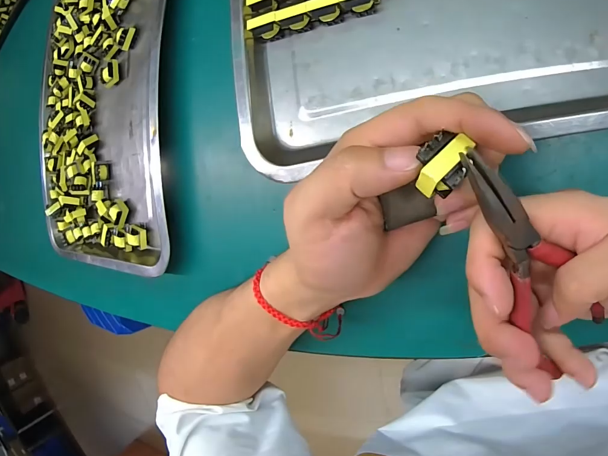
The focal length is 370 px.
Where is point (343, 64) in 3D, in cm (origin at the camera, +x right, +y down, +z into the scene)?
(2.4, -11.5, 24.4)

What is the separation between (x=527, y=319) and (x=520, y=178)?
11.2cm

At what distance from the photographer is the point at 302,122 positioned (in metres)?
0.27

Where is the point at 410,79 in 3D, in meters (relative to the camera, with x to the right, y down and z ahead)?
(0.068, -0.099, 0.226)

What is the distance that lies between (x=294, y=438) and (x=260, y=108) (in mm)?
266

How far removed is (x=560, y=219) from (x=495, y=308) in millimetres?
48

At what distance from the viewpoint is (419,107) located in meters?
0.14

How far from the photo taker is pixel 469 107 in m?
0.12

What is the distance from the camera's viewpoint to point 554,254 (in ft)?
0.44

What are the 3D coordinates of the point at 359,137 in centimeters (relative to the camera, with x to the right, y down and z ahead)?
(2.5, -4.1, 16.4)

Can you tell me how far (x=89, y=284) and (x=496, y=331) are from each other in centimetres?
117.1

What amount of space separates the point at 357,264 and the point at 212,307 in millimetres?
139

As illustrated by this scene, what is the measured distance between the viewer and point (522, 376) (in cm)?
13.6

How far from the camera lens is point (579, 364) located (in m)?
0.14

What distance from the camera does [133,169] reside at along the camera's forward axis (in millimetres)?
359

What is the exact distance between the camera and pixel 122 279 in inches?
38.39

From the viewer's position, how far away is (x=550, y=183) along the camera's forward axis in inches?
7.87
